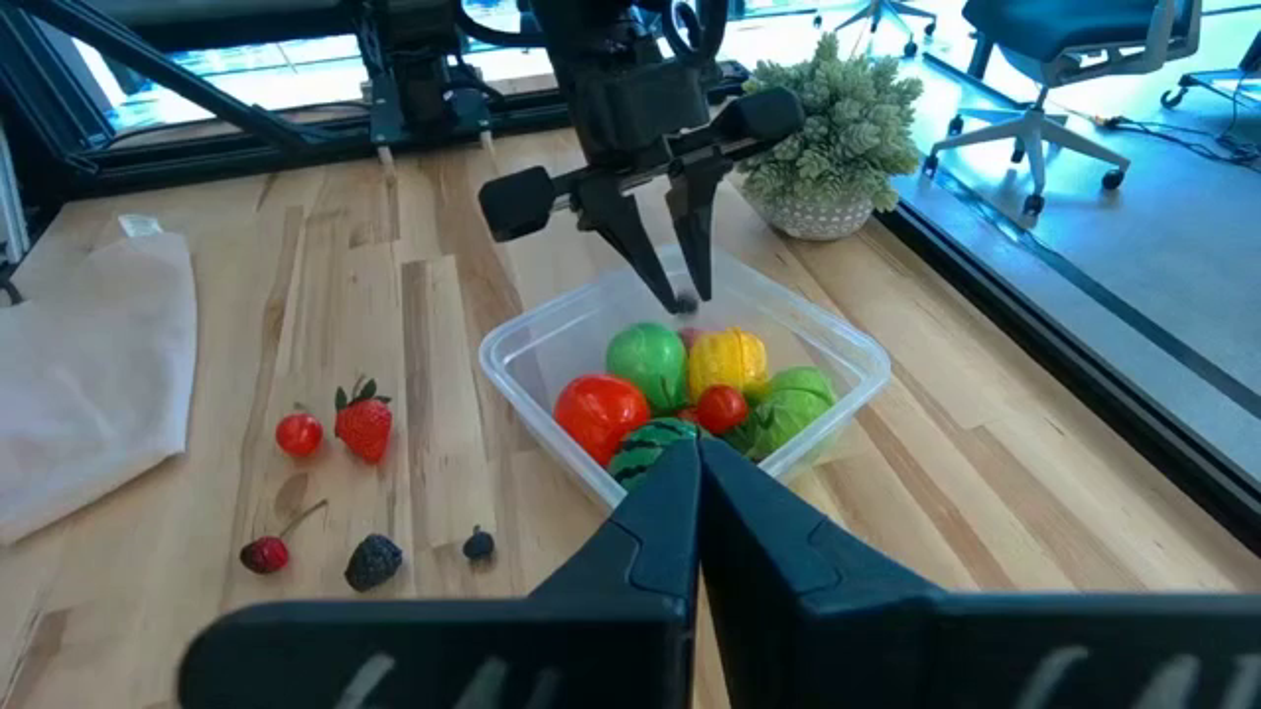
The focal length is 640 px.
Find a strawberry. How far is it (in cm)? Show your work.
Pixel: (365, 422)
Endpoints: (337, 420), (391, 420)
Apparent size = 391 − 337 = 54 px
Real size ≈ 3.0 cm
Distance from the camera = focal length × real size / apparent size = 640 × 3.0 / 54 = 35.6 cm
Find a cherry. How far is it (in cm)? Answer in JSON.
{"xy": [263, 552], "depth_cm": 31.9}
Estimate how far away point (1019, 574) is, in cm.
31.7
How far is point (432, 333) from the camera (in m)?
0.465
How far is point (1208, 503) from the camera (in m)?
0.339
